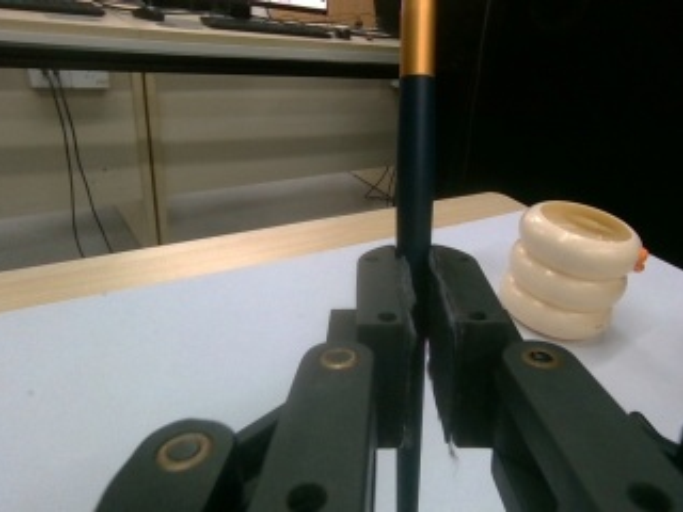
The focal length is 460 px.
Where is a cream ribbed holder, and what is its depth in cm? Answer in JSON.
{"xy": [577, 250], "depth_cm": 36.7}
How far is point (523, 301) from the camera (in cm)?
41.3
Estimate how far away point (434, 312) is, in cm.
8.7
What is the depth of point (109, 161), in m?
1.32
